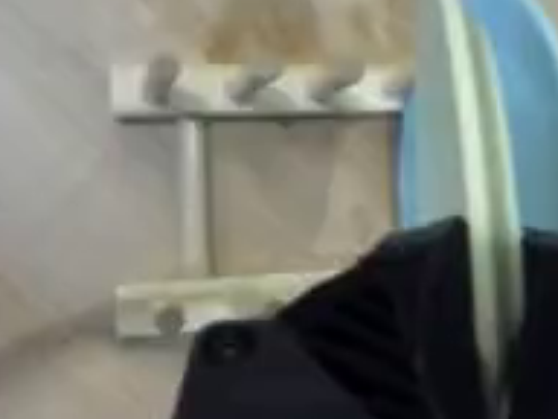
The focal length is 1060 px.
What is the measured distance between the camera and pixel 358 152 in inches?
14.30

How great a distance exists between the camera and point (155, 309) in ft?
1.111

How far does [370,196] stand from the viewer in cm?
36.3

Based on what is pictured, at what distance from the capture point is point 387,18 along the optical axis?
36.6 centimetres

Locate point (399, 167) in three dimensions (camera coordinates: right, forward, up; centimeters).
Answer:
(4.0, 35.5, 1.4)

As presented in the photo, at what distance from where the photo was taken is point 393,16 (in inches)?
14.42

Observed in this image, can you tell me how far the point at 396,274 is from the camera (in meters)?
0.164

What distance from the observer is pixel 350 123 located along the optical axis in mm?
363

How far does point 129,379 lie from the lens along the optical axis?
13.86 inches

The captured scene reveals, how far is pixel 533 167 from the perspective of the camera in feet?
0.893

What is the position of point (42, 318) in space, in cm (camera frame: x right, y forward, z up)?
(-7.1, 34.9, -3.3)
